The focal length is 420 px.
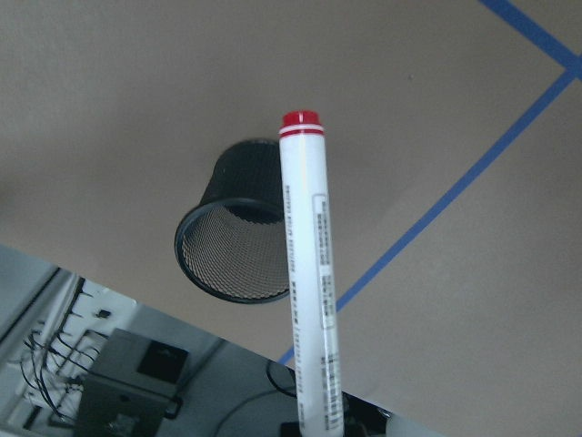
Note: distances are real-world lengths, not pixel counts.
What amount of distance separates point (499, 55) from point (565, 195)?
5.73 inches

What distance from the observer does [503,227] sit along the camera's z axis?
1.265ft

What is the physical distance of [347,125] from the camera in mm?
333

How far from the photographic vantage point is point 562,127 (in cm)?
32.4

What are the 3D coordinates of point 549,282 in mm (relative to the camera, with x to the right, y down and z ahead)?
(261, 63, 424)

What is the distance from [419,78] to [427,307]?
0.250 metres

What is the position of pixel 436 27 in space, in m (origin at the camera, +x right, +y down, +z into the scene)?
(0.099, -0.131, 0.287)

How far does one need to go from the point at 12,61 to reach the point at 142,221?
165mm

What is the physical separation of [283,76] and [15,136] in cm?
23.1

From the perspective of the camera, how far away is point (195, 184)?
0.374m

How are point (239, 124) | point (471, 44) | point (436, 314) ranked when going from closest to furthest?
point (471, 44) < point (239, 124) < point (436, 314)

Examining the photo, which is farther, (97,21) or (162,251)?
(162,251)

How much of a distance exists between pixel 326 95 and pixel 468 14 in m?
0.108

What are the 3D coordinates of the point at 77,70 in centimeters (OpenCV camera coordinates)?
(-16.0, -11.2, 31.6)

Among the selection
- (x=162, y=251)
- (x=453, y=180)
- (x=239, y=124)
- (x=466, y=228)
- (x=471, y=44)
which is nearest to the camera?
(x=471, y=44)

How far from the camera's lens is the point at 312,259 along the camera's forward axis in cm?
12.7

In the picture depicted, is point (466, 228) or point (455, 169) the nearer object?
point (455, 169)

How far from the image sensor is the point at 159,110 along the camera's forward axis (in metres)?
0.332

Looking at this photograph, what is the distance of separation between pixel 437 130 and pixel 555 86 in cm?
8.5

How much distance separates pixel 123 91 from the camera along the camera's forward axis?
12.77 inches

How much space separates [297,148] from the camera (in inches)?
4.97

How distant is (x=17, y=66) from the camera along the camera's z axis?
31.6 cm

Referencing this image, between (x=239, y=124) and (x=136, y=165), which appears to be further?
(x=136, y=165)
